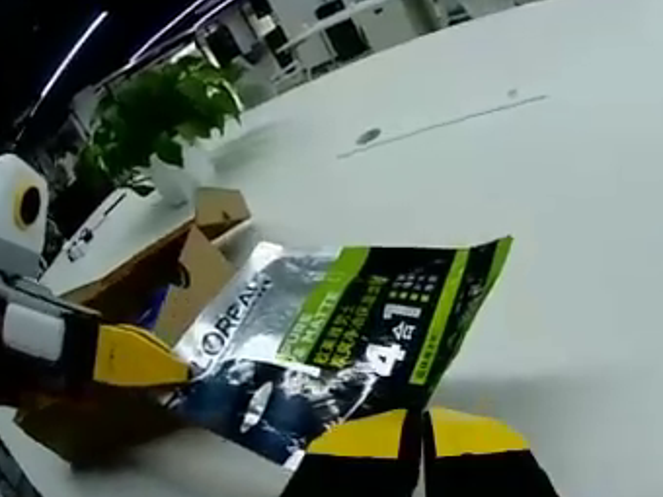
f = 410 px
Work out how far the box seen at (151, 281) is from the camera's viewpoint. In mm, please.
422 millimetres from the camera.
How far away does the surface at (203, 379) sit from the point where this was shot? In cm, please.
Approximately 19.0 centimetres.
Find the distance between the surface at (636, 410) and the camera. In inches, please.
Close to 5.9 inches.
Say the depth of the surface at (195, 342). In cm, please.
Around 21.0 centimetres.
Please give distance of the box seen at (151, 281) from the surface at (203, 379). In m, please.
approx 0.271 metres
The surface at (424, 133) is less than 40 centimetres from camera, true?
no
